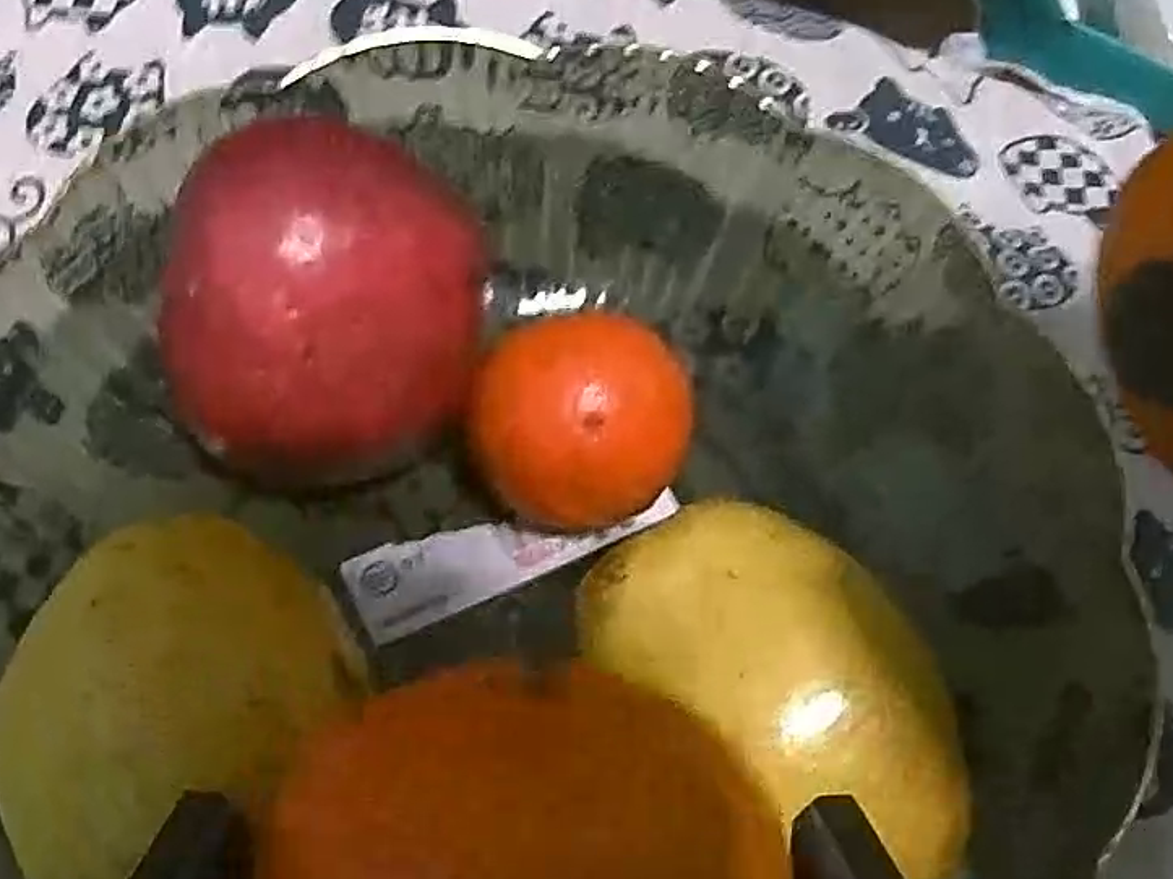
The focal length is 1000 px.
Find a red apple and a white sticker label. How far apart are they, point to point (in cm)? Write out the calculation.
Red apple: at (325, 270), depth ≈ 16.1 cm
White sticker label: at (398, 584), depth ≈ 21.0 cm
Difference in the image plane ≈ 5.5 cm
Depth difference = 21.0 - 16.1 = 4.9 cm
Straight-line distance = √(difference in the image plane² + depth difference²) = √(5.5² + 4.9²) = 7.4 cm
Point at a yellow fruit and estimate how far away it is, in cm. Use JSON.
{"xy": [730, 605], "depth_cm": 15.7}
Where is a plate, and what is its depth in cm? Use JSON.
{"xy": [875, 394], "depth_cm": 22.2}
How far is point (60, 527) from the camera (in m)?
0.21
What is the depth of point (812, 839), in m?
0.10
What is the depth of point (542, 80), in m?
0.23
